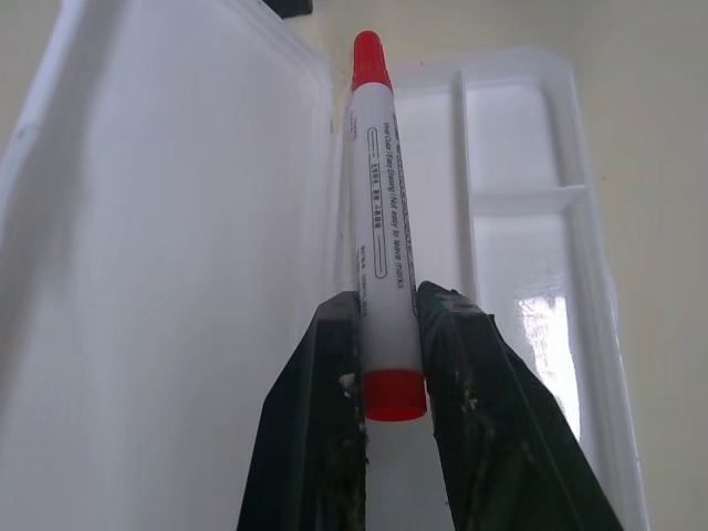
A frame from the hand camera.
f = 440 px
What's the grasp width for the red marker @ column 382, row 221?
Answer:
1.3 cm
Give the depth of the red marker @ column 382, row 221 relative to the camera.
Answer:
10.4 cm
